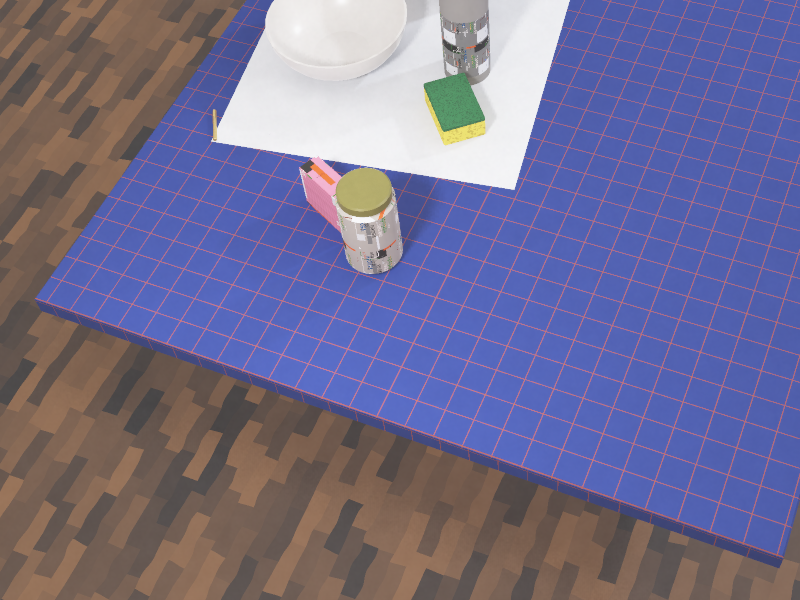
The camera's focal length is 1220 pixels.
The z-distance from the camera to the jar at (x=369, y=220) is 1.40 metres.
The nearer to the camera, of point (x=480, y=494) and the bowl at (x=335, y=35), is the bowl at (x=335, y=35).
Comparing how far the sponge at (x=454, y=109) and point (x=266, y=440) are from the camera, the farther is point (x=266, y=440).
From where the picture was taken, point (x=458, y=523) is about 2.23 metres away.
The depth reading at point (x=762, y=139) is 1.56 metres.
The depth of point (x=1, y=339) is 2.56 metres.
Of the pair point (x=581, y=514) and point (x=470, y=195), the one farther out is point (x=581, y=514).
